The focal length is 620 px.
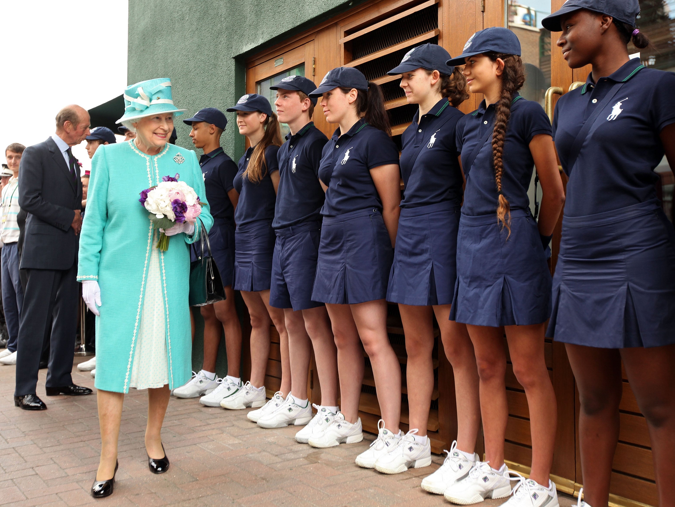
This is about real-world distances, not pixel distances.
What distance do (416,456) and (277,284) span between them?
1.46m

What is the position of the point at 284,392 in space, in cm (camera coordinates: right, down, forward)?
(-38, 100, 442)

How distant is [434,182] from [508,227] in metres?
0.57

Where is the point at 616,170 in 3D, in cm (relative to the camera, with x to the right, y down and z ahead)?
(96, -29, 213)

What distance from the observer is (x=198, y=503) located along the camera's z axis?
2.81m

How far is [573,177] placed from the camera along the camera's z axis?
2.28m

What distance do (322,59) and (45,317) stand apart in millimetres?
2925

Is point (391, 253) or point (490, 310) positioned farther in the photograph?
point (391, 253)

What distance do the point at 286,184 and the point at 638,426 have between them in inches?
96.0

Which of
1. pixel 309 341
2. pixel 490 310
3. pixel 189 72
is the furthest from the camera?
pixel 189 72

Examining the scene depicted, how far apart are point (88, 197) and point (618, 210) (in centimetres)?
238

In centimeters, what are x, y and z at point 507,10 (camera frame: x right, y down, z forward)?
(91, -129, 330)

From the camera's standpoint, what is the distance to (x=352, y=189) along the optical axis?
3491mm

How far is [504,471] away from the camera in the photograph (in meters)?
2.89

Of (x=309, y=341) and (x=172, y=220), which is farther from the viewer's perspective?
(x=309, y=341)

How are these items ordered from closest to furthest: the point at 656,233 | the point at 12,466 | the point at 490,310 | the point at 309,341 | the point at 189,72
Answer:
the point at 656,233
the point at 490,310
the point at 12,466
the point at 309,341
the point at 189,72

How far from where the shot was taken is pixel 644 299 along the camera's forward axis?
6.81 feet

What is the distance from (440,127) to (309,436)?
197cm

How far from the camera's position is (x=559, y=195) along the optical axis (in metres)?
2.68

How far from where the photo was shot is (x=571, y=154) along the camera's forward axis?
2.29 metres

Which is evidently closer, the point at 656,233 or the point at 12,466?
the point at 656,233

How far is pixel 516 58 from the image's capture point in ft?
9.10

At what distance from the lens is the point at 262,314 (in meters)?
4.71
